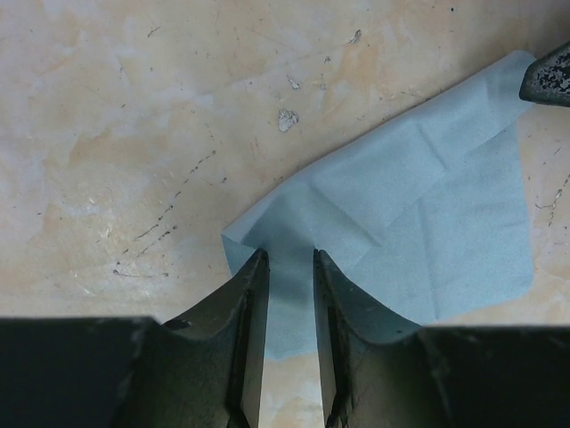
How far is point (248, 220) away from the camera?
0.147 meters

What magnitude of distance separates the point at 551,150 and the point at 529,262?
0.173 feet

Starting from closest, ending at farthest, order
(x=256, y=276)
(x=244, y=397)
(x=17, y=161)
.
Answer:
(x=244, y=397) → (x=256, y=276) → (x=17, y=161)

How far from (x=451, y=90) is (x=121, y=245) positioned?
154mm

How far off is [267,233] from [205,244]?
28 millimetres

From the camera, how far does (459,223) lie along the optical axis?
157mm

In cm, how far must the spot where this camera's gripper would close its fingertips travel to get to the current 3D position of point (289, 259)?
0.2

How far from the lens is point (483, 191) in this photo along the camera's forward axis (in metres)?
0.156

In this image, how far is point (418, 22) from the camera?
0.463 feet

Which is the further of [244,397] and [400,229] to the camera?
[400,229]

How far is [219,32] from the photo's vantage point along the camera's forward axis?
0.445 feet

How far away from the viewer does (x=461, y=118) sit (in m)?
0.142

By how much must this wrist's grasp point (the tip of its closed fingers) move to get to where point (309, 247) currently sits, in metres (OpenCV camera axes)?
(0.008, -0.005, 0.001)

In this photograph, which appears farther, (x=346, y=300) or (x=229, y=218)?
(x=229, y=218)

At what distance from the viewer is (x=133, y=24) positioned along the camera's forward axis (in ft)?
0.436

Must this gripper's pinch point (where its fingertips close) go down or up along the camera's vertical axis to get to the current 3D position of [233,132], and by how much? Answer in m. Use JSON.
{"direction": "up", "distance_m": 0.053}

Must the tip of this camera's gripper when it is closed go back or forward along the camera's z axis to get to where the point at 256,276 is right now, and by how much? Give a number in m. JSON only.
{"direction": "back", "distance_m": 0.036}

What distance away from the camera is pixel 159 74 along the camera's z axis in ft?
0.448

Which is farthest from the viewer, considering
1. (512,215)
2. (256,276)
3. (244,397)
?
(512,215)

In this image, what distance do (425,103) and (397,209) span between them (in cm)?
4.6

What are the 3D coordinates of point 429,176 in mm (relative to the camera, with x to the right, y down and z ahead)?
(60, -17, 149)

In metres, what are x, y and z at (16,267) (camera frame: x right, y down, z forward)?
(-0.115, 0.022, 0.145)

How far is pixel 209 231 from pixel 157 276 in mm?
31

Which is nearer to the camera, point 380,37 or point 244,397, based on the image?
point 244,397

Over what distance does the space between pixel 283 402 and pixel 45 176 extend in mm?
145

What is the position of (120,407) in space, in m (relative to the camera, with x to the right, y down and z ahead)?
(-0.014, 0.017, 0.029)

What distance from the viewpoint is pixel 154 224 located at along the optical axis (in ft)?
0.481
